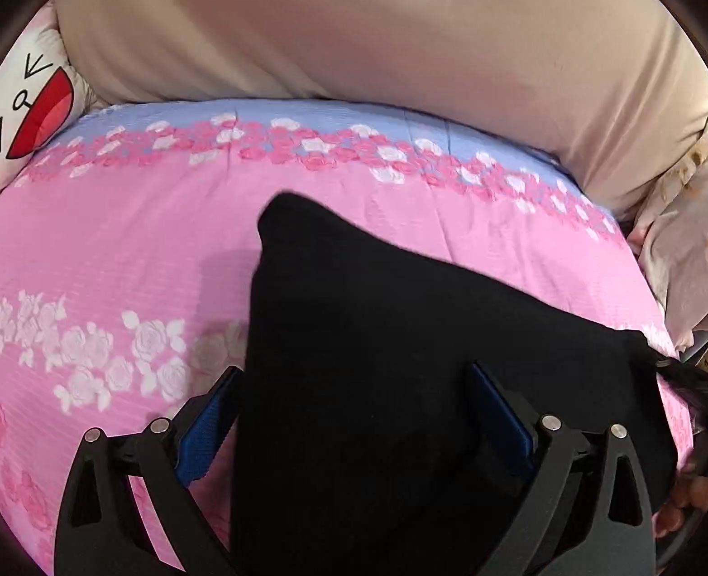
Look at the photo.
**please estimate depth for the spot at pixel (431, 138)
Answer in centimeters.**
35.7 cm

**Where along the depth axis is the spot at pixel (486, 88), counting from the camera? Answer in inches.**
11.1 in

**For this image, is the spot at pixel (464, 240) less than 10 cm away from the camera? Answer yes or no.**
No

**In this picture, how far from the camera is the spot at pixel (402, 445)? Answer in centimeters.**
9.8 cm

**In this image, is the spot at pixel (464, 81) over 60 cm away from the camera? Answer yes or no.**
No

